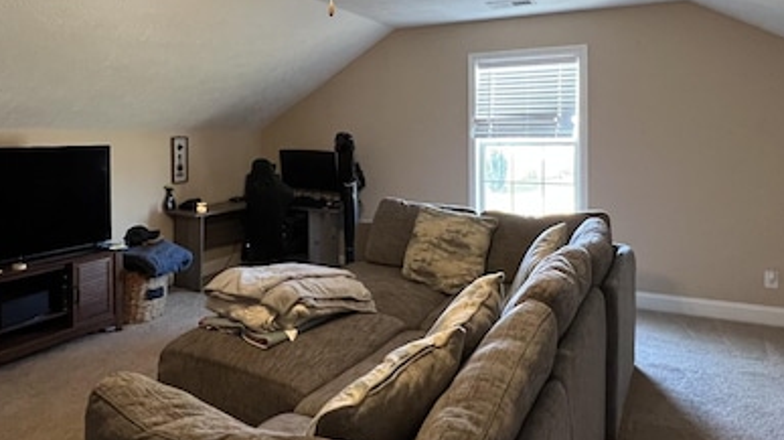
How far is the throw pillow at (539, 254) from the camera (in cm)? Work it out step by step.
Edges: (508, 295), (570, 234)
Physical size ≈ 42.1 cm
Apparent size = sqrt((570 - 508)^2 + (295 - 234)^2) = 87 px
Focal length ≈ 580 px
Depth = focal length * physical size / apparent size = 580 * 42.1 / 87 = 280.7 cm
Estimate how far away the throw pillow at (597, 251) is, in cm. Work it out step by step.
Edges: (595, 215), (595, 285)
Physical size ≈ 32.8 cm
Apparent size = 285 - 215 = 70 px
Depth = focal length * physical size / apparent size = 580 * 32.8 / 70 = 271.8 cm
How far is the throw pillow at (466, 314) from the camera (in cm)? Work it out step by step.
Edges: (427, 333), (504, 273)
Physical size ≈ 31.0 cm
Apparent size = sqrt((504 - 427)^2 + (333 - 273)^2) = 98 px
Depth = focal length * physical size / apparent size = 580 * 31.0 / 98 = 183.5 cm
